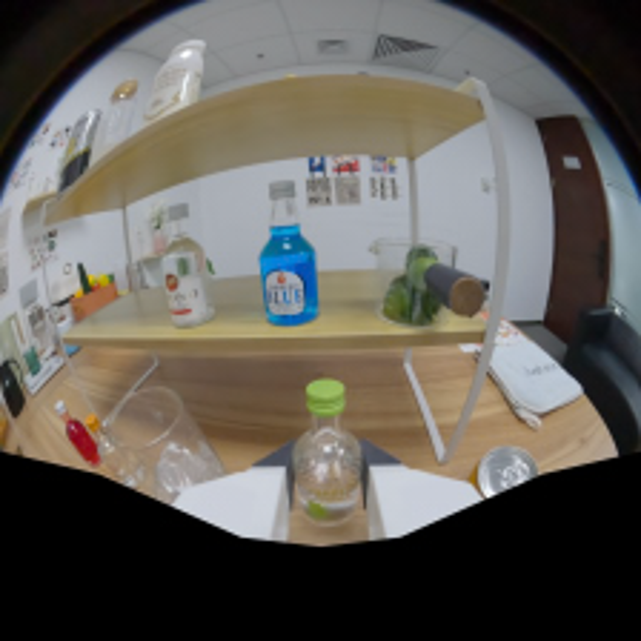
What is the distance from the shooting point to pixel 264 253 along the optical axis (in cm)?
16.0

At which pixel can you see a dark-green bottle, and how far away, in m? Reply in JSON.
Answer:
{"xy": [450, 284], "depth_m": 0.100}

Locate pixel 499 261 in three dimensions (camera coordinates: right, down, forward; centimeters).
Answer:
(11.3, -3.8, 12.4)

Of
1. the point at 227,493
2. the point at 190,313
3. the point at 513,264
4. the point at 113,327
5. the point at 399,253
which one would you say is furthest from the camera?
the point at 513,264

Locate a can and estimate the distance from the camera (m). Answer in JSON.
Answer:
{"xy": [507, 467], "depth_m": 0.103}

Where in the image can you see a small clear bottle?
(327, 465)

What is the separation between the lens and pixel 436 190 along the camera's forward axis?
165.8 centimetres

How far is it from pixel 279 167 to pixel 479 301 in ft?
6.61

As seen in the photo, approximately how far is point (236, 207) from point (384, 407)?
6.493ft

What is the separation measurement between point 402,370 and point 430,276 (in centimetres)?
28.6

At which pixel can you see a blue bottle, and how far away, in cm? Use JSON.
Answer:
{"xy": [287, 276], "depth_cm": 15.6}

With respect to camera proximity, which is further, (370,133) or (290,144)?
(290,144)

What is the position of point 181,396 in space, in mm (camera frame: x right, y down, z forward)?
(-219, 117, 339)

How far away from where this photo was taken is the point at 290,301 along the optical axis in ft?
0.54

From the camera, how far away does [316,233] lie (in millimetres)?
1866

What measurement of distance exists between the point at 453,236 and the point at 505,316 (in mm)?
1049

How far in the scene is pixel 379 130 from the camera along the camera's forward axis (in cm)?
17.3

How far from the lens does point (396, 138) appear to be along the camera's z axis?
0.19 meters

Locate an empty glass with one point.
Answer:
[155, 436]

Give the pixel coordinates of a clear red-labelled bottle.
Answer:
(187, 279)

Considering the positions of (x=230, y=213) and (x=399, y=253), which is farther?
(x=230, y=213)

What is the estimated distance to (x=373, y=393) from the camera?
338mm

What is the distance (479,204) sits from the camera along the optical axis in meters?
1.66
